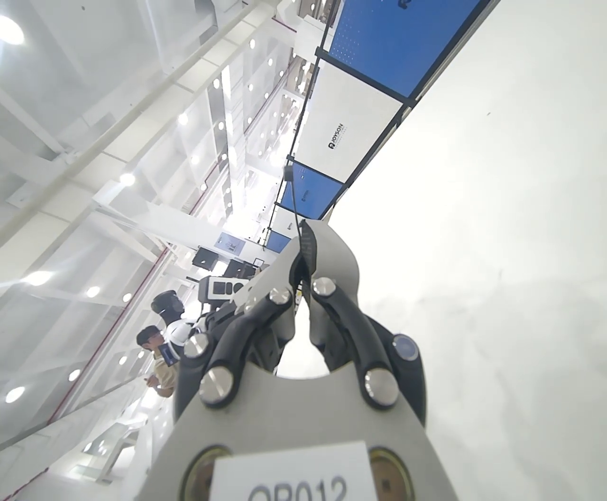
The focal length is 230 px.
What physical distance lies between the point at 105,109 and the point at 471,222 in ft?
26.591

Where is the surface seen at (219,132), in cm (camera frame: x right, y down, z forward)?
(-330.8, -399.8, 799.6)

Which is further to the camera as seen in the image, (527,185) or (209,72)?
(209,72)

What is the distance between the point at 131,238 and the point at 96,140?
107.04 inches

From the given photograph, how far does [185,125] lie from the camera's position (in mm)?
6719

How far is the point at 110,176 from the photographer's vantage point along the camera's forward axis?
5.257 meters

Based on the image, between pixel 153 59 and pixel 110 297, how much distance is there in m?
7.107

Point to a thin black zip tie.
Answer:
(294,199)

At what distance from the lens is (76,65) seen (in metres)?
4.578

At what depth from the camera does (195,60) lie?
21.372 feet

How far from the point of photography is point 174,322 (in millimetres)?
1555

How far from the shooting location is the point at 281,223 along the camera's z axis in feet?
16.058

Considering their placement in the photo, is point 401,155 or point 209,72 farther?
point 209,72

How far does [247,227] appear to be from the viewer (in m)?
8.083

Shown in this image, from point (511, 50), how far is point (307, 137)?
9.594ft

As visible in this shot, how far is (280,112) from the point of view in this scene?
28.377 feet

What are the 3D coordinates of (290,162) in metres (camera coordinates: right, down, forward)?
(-0.253, -1.199, 3.341)

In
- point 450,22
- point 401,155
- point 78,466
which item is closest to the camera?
point 401,155
